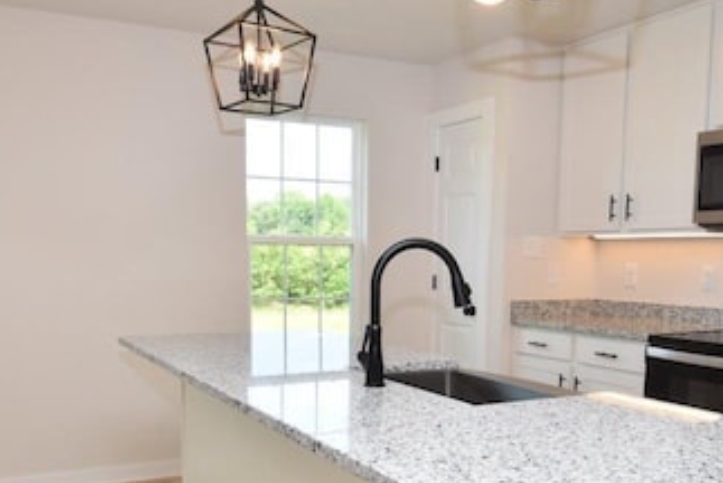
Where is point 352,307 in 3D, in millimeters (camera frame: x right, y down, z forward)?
(-52, 404, 4539)

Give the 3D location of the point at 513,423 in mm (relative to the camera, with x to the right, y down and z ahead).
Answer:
(305, 366, 1486)

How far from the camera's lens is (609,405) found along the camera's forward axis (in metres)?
1.67

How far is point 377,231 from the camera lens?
14.9 feet

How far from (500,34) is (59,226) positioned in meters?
2.46

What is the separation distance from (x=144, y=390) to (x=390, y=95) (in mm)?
2222

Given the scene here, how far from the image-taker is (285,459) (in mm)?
2109

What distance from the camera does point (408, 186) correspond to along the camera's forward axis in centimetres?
465

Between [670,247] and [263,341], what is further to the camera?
[670,247]

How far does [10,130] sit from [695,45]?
3233 mm

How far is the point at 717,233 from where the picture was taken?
366 centimetres

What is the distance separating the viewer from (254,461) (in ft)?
7.64

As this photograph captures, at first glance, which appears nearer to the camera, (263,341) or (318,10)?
(263,341)

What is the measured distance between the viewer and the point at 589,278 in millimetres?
4369

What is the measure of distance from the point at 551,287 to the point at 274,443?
2.47 m

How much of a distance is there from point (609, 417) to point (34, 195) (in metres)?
3.17

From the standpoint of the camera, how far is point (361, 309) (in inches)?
180

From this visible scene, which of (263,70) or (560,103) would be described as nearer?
(263,70)

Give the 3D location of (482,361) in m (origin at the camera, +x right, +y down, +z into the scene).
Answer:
(0.67, 0.66, 4.13)

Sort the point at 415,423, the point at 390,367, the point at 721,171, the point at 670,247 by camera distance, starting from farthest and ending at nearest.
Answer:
the point at 670,247 → the point at 721,171 → the point at 390,367 → the point at 415,423

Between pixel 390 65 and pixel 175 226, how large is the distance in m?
1.61

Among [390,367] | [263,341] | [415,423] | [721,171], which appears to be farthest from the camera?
[721,171]

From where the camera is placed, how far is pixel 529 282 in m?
4.16
